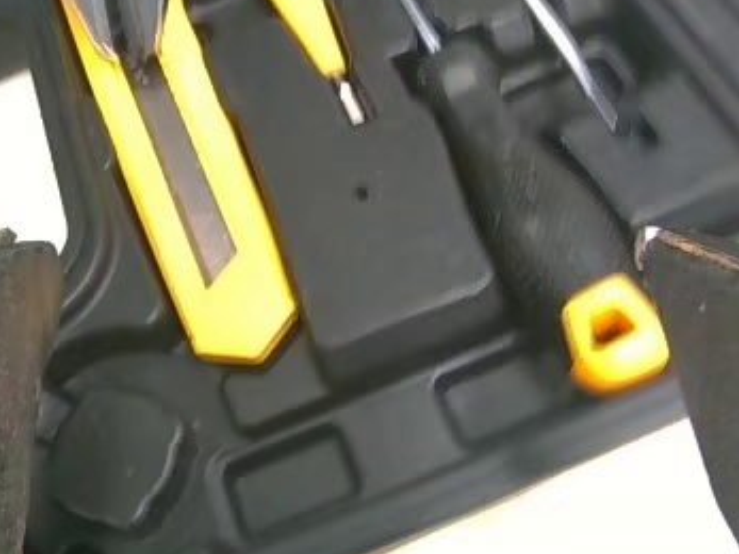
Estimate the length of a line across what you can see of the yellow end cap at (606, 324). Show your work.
True size ~ 2.0 cm
Endpoints: (591, 286), (631, 387)
Size in pixels = sqrt((631 - 591)**2 + (387 - 286)**2) = 109 px
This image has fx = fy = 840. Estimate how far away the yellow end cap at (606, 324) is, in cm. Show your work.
Depth = focal length * true size / size in pixels = 840 * 2.0 / 109 = 15.4 cm
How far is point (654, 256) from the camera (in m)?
0.101
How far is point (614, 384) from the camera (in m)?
0.158
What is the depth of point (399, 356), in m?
0.172
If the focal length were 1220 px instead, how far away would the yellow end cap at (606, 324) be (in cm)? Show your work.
Depth = focal length * true size / size in pixels = 1220 * 2.0 / 109 = 22.4 cm
